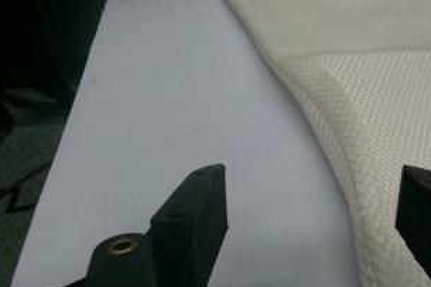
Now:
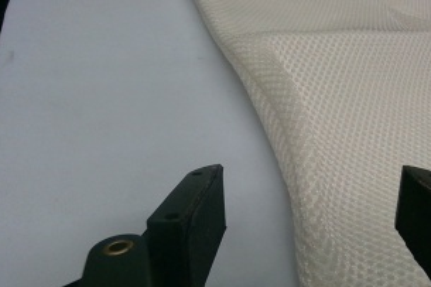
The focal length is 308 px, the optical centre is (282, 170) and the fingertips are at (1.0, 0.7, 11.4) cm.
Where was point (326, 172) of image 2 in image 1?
[384, 181]
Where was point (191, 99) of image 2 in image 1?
[247, 116]
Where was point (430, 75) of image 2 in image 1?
out of view
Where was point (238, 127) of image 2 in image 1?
[292, 140]
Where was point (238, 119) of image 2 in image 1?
[292, 133]
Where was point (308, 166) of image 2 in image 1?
[368, 172]
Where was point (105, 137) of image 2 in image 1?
[168, 149]
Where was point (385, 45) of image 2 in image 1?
out of view
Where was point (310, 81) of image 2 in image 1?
[362, 96]
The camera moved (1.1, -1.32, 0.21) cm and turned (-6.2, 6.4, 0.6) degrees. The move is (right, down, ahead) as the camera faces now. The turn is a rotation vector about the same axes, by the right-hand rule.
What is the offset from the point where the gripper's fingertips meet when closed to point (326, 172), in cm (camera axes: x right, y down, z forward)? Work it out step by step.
Same point in image 1: (384, 181)
Lens distortion: small
With the camera's turn undone = (384, 181) rotated by (6.2, -6.4, -0.6) degrees = (347, 147)
Parallax in y = 147 − 172 = -25 px
Pixels from centre = 147 − 170 = -23 px
Depth = (focal length × move down − pixels from centre × move ahead) ÷ parallax = (308 × (-1.32) − (-23) × 0.21) ÷ (-25) = (-406.56 − (-4.83)) ÷ (-25) = -401.73 ÷ (-25) = 16.1 cm
Right of the camera = (x − centre x) × depth ÷ focal length = (326 − 282) × 16.1 ÷ 308 = 2.3 cm
Down from the camera = (y − centre y) × depth ÷ focal length = (172 − 170) × 16.1 ÷ 308 = 0.1 cm
From the fingertips = (right, down, depth) − fingertips = (2.3, 0.1, 16.1) − (1.0, 0.7, 11.4) = (1.3, -0.6, 4.7) cm
Between the fingers? no
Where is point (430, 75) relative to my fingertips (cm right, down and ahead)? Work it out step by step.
Same point in image 1: out of view, so can't triangulate
Depth by eye ≈ 22.5 cm
Right of the camera = (x − centre x) × depth ÷ focal length = (430 − 282) × 22.5 ÷ 308 = 10.8 cm
Down from the camera = (y − centre y) × depth ÷ focal length = (75 − 170) × 22.5 ÷ 308 = -6.9 cm
From the fingertips = (right, down, depth) − fingertips = (10.8, -6.9, 22.5) − (1.0, 0.7, 11.4) = (9.8, -7.6, 11.1) cm
Between the fingers? no
